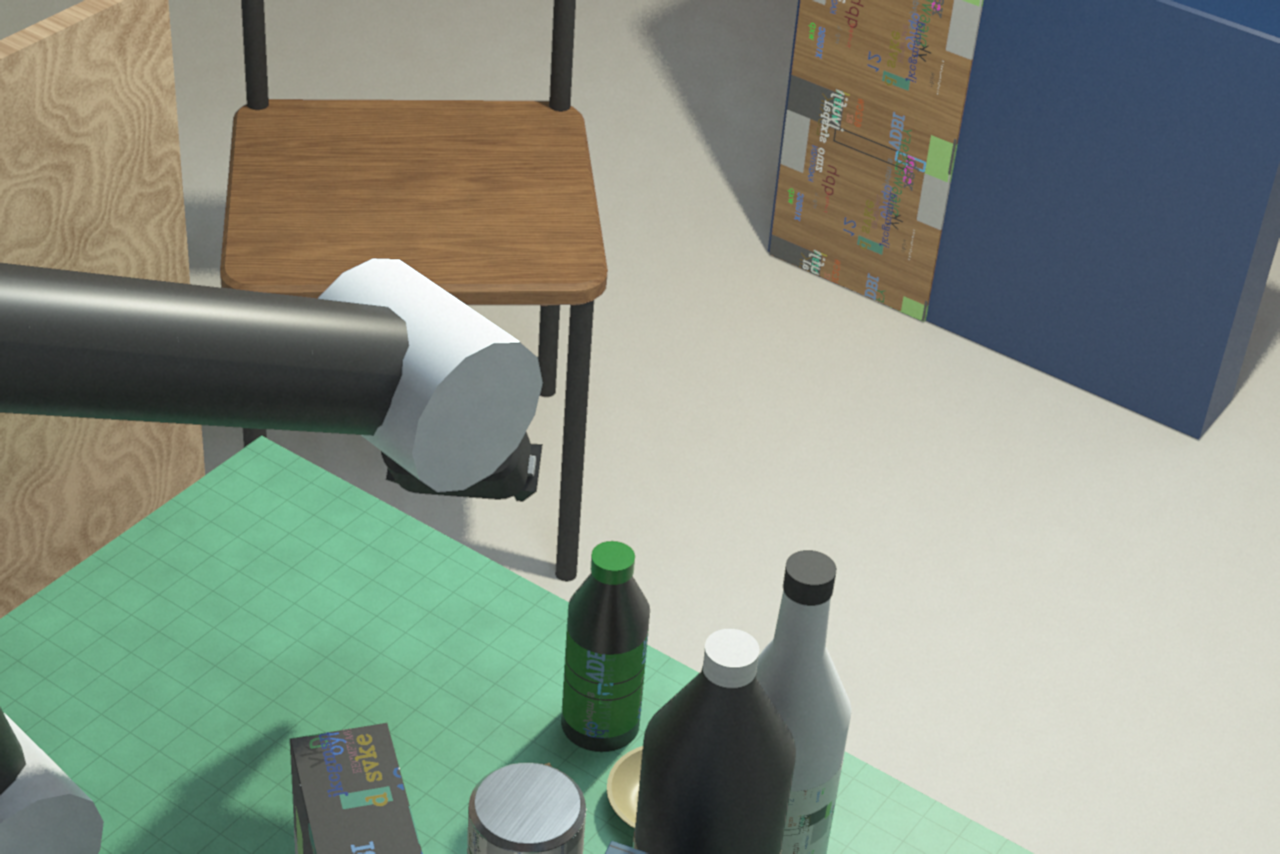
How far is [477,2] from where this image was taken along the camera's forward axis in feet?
12.96

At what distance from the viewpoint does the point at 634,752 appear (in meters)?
1.53

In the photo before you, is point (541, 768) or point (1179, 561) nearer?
point (541, 768)

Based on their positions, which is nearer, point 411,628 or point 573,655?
point 573,655

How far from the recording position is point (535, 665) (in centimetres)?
161.5

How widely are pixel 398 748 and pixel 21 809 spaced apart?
0.33 meters

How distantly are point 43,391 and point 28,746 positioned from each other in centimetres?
31.3

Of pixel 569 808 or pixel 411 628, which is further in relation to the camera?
pixel 411 628

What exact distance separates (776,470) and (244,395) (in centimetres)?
181.7

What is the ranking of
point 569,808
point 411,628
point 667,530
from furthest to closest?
point 667,530, point 411,628, point 569,808

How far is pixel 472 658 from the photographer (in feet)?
5.30

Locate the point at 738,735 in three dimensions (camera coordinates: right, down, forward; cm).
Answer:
(5.5, 17.1, 120.5)

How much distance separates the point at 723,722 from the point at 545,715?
15.45 inches

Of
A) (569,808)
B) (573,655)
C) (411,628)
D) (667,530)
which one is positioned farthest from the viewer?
(667,530)

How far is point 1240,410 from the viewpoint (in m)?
3.13

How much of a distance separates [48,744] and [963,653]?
1.44 metres

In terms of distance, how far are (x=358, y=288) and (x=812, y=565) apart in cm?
31.5

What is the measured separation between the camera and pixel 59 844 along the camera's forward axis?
1.31 m

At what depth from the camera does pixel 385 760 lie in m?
1.26

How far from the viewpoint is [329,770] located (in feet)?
4.09

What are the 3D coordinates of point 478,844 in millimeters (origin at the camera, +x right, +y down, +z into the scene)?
(-101, 260, 1356)

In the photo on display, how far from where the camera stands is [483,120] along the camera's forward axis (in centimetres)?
273.7

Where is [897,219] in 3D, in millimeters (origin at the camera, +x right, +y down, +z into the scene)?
(377, -303, 3184)
